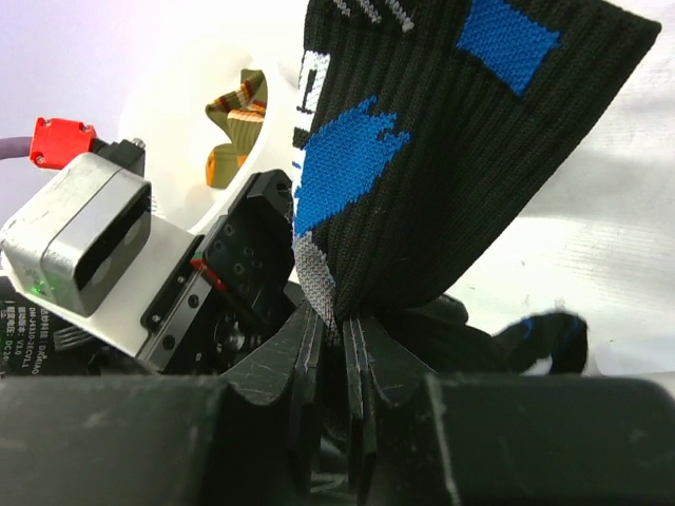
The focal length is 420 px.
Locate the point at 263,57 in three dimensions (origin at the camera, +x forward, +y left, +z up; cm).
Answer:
(49.0, 8.6, 23.1)

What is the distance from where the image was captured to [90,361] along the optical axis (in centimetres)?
20.1

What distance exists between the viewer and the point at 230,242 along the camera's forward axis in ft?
0.63

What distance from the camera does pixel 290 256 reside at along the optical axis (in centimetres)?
21.8

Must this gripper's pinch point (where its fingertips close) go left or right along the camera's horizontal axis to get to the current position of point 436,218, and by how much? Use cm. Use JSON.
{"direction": "right", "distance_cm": 3.0}

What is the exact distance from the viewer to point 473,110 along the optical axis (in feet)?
0.31

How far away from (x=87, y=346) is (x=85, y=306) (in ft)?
0.18

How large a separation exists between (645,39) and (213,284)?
167 millimetres

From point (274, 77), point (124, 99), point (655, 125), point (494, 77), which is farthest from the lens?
point (124, 99)

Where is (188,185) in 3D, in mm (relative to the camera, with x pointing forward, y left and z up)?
(747, 265, 120)

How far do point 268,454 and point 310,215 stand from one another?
0.07 m

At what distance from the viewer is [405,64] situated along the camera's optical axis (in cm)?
9.5

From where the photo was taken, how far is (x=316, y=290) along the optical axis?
0.385 feet

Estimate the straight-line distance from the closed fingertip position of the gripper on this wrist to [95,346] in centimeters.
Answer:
12.8

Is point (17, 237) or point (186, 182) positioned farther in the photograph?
point (186, 182)

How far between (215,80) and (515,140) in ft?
2.44

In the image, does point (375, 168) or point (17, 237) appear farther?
point (17, 237)

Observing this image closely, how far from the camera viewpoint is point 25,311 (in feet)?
0.60

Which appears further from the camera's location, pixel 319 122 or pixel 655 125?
pixel 655 125

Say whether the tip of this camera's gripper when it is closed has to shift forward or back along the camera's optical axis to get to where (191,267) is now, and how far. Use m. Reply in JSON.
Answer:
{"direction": "forward", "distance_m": 0.039}

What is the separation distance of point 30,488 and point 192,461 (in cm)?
1.1

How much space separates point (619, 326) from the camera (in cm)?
36.5

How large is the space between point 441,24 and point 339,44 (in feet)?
0.08

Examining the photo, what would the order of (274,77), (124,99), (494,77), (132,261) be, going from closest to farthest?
1. (494,77)
2. (132,261)
3. (274,77)
4. (124,99)

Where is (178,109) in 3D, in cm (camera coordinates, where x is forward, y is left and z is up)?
(73.4, 27.8, 25.3)

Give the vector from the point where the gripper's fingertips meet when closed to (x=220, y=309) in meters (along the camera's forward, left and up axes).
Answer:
(0.045, 0.051, -0.008)

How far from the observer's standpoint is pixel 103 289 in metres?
0.16
